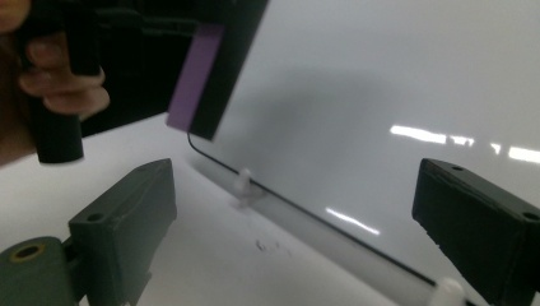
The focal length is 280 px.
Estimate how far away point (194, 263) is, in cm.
20.8
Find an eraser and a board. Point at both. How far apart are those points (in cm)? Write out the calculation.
Eraser: at (194, 70), depth ≈ 14.2 cm
Board: at (395, 82), depth ≈ 19.1 cm
Offset in the image plane ≈ 12.6 cm
Depth offset = 19.1 - 14.2 = 4.9 cm
Total distance = √(offset in the image plane² + depth offset²) = √(12.6² + 4.9²) = 13.5 cm
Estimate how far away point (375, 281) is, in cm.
18.2
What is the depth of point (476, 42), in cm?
16.6
